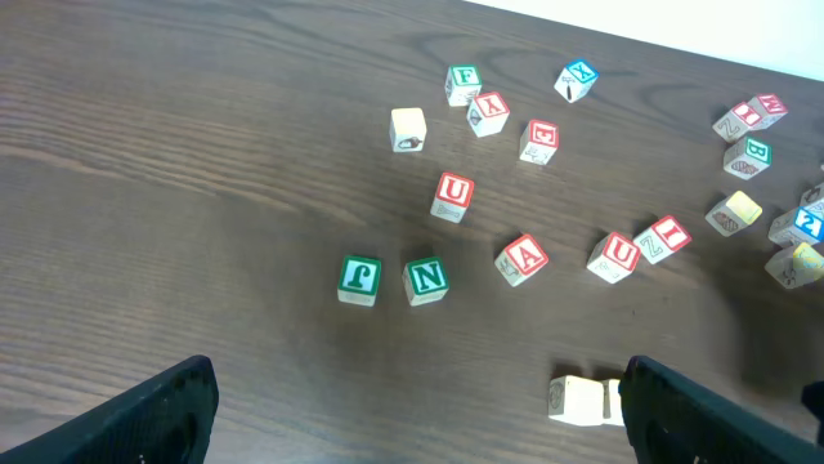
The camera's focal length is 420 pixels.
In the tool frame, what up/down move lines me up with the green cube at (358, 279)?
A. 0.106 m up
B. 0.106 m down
B
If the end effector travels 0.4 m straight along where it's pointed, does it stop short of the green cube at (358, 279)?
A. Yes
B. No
B
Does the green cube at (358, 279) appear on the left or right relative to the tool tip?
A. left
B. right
A
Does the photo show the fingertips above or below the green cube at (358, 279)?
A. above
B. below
B
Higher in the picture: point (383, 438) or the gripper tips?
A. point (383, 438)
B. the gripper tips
B
